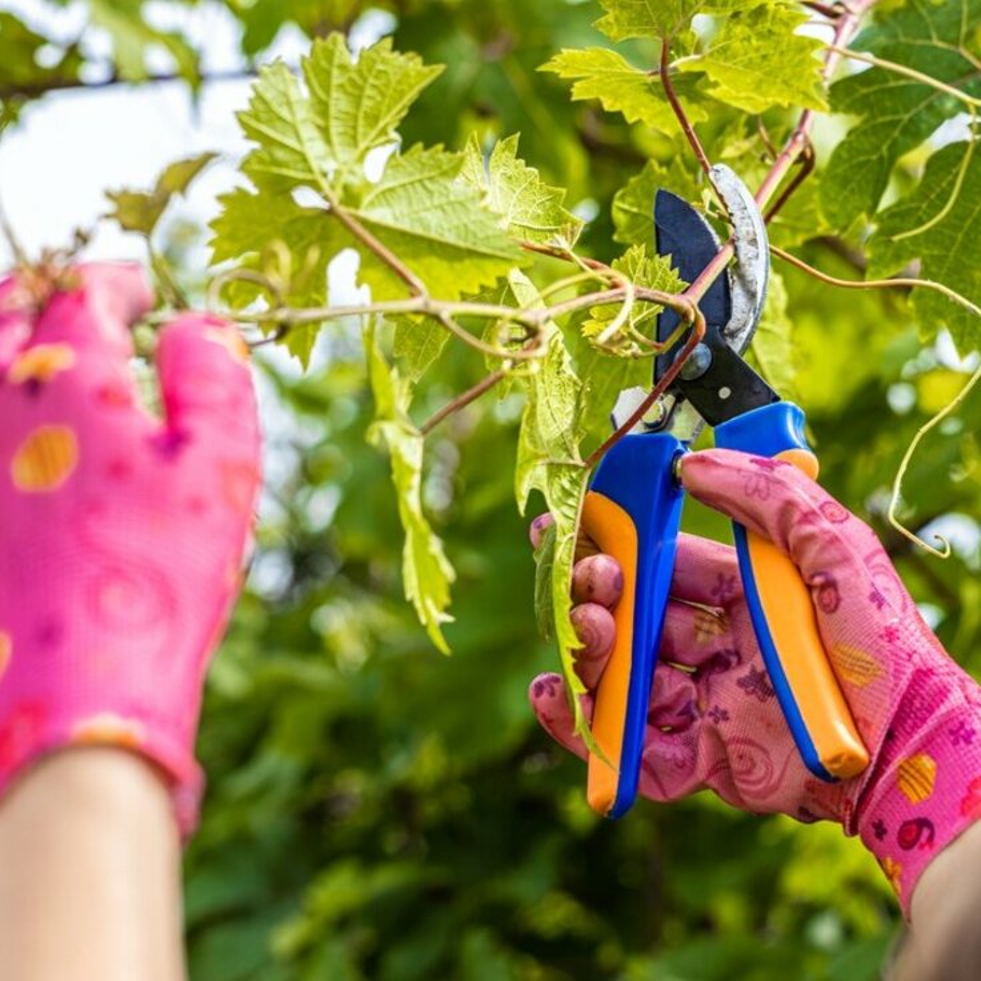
Can you estimate how long the pruning shears is?
[A] 20.5 cm [B] 47.0 cm [C] 31.0 cm
Answer: A
What does the orange rubber grip at pixel 801,652 measure across, in centimetres?
Answer: 1.8 cm.
Teleop here, how wide is the leaf stem at pixel 657,388 so I can set the jaws, in centimetres?
Answer: 0.4 cm.
Which measures more along its longest side: the orange rubber grip at pixel 801,652 or the blue shear handle at pixel 639,615?
[A] the orange rubber grip [B] the blue shear handle
Answer: B
How long is the leaf stem at pixel 657,388 in reality?
[A] 5.9 cm [B] 3.7 cm
Answer: A
Give me a length estimate for the green grape leaf at pixel 553,471.
[A] 31.3 cm [B] 14.3 cm
Answer: B
Say the depth of the blue shear handle at pixel 639,615.
[A] 54.9 cm [B] 121.8 cm [C] 36.9 cm [D] 81.8 cm
Answer: D
